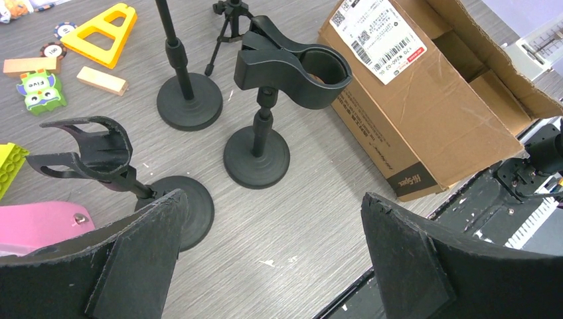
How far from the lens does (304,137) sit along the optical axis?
1.669 feet

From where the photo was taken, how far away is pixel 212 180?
460 mm

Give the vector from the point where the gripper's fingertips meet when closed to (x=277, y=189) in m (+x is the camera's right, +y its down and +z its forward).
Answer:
(-0.004, 0.030, 0.320)

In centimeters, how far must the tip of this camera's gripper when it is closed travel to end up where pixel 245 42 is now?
14.4

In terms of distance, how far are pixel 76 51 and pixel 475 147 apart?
0.631m

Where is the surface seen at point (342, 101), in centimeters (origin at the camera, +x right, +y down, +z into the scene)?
(10.3, -10.0, 48.8)

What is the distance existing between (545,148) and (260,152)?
514 mm

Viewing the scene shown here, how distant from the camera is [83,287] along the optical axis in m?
0.070

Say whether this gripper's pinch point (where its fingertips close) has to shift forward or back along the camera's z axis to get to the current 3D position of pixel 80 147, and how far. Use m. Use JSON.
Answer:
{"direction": "forward", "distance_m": 0.047}

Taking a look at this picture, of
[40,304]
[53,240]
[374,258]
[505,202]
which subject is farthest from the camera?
[505,202]

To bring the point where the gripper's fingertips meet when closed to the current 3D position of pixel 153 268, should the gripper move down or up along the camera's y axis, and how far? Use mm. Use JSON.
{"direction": "down", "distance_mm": 23}

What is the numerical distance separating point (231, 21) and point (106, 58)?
0.224 m

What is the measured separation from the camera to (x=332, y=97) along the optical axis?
0.254 m

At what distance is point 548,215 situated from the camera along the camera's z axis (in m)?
0.523

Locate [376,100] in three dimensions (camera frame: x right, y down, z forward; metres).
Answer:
(0.135, -0.084, 0.404)

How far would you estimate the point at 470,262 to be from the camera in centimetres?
6.6

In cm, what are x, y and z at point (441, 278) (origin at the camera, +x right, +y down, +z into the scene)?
(4.4, 3.3, 7.8)

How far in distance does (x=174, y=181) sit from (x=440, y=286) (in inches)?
16.36

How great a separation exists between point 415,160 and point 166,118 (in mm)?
388

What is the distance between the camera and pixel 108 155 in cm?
18.7

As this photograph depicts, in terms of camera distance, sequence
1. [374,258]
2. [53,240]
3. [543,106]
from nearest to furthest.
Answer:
[374,258] → [53,240] → [543,106]

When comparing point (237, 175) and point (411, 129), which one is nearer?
point (411, 129)

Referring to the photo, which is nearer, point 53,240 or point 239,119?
point 53,240

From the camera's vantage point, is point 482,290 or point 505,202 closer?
point 482,290

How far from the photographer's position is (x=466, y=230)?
0.492 metres

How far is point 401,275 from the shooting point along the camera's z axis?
0.340ft

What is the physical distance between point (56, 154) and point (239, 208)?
31.1 centimetres
